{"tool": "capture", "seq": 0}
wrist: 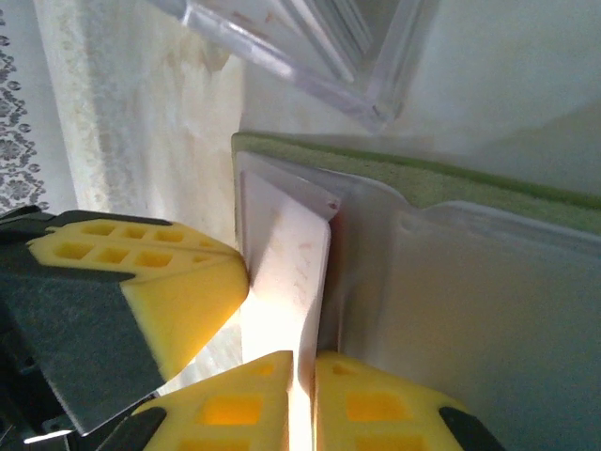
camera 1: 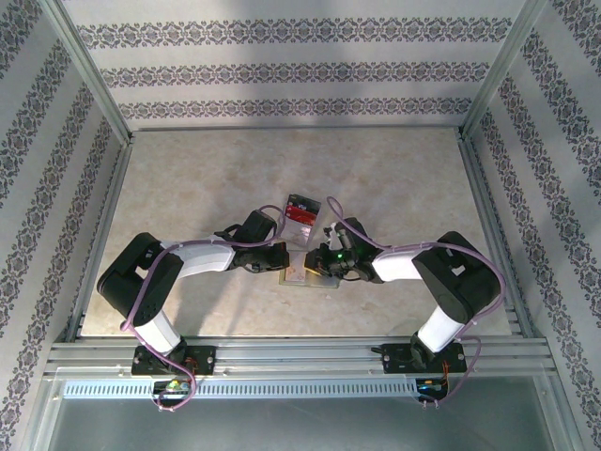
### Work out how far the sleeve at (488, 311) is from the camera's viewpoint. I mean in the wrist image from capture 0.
71 millimeters

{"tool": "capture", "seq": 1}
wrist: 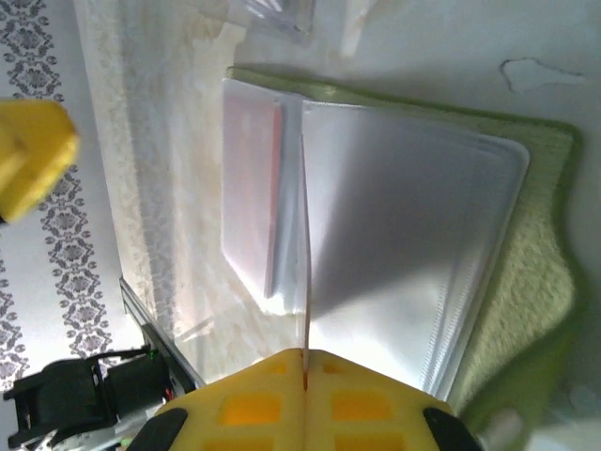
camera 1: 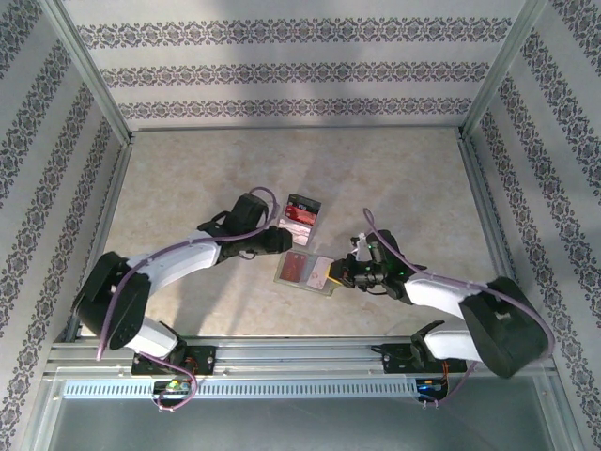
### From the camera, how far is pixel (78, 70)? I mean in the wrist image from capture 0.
342 millimeters

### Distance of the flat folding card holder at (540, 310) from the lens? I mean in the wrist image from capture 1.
85 millimeters

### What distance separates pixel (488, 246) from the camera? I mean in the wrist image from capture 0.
68 millimeters

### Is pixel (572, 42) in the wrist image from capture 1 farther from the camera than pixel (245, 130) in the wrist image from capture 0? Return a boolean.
false

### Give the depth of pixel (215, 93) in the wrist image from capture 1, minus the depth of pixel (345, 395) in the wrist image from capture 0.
137 millimeters

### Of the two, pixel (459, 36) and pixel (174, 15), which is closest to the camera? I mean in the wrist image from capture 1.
pixel (459, 36)

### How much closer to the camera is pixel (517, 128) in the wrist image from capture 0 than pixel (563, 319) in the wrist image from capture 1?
21 millimeters

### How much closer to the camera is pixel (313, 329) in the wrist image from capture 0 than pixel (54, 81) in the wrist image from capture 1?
512 millimeters

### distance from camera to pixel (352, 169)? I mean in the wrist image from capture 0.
91 millimeters

